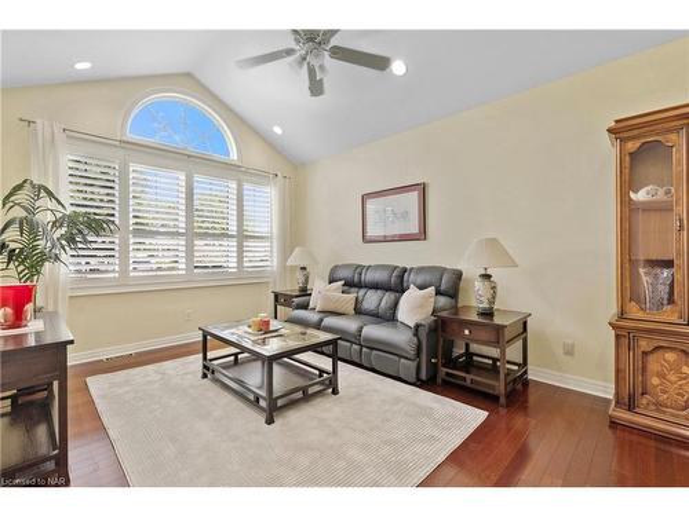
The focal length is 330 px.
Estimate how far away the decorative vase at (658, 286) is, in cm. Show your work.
Edge pixels: (657, 265), (656, 311)
True size ~ 30.3 cm
Size in pixels = sqrt((657 - 656)**2 + (311 - 265)**2) = 46 px
Distance = focal length * true size / size in pixels = 330 * 30.3 / 46 = 217.4 cm
